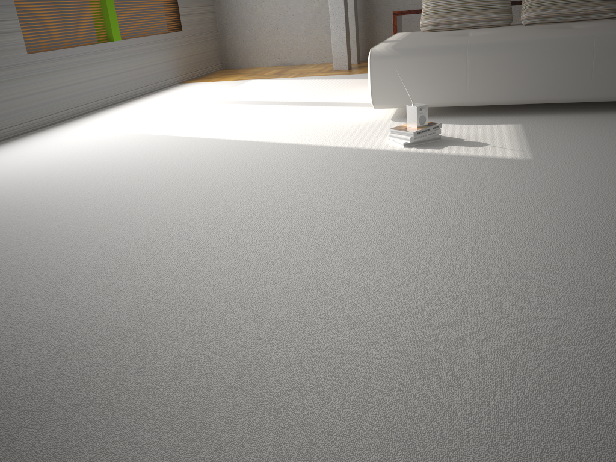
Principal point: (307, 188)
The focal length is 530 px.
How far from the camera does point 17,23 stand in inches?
183

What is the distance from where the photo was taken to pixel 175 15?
7.23 m

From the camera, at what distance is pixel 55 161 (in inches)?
144

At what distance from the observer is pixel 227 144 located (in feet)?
12.1

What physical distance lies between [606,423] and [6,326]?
166cm

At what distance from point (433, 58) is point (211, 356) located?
2856 mm

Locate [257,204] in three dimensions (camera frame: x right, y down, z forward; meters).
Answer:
(-0.24, 0.08, 2.50)

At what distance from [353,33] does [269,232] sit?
5.71 metres

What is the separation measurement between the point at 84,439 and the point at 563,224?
5.64 feet

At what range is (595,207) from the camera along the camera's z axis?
2118 mm

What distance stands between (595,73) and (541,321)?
257cm

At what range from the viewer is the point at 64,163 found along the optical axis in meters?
3.58

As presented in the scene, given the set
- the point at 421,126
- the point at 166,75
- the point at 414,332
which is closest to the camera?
the point at 414,332

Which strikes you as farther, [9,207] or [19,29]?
[19,29]

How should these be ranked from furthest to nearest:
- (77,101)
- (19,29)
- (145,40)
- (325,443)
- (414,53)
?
(145,40) → (77,101) → (19,29) → (414,53) → (325,443)

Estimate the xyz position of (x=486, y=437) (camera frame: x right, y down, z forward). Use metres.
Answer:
(0.37, 0.51, 1.09)

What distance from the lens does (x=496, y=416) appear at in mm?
1139

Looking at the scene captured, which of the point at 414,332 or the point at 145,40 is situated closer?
the point at 414,332

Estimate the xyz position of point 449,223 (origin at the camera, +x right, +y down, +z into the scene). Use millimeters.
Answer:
(557, 138, 2101)

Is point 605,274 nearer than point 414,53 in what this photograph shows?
Yes

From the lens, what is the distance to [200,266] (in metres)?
1.94

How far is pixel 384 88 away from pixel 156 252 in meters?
2.31

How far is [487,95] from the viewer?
3.66m
